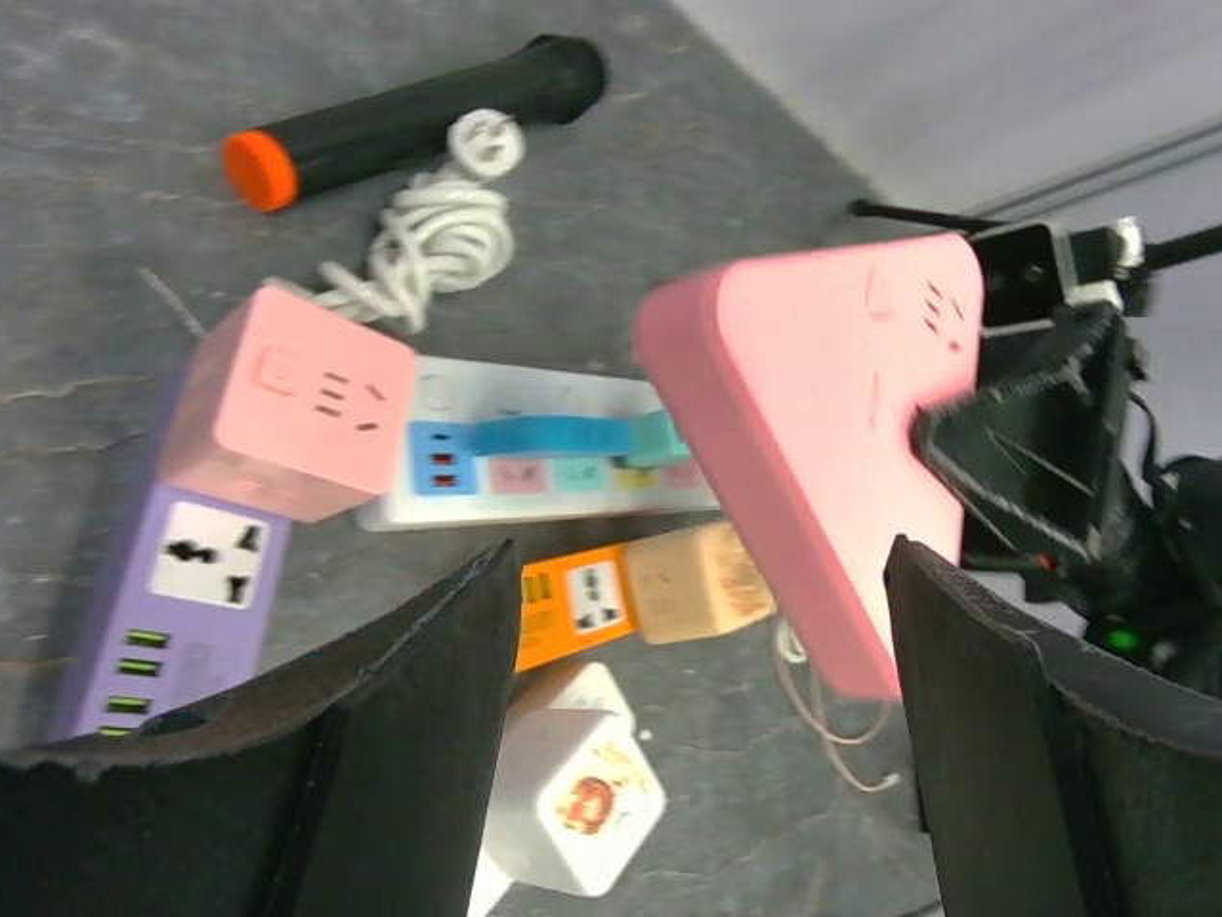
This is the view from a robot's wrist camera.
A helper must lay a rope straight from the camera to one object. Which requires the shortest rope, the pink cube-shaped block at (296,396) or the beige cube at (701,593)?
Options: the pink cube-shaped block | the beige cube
the pink cube-shaped block

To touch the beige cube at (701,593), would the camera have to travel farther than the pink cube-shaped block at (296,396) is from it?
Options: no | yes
yes

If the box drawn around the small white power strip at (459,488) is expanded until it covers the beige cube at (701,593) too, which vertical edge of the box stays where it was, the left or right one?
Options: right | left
left

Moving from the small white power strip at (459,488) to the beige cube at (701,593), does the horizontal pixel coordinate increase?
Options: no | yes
yes

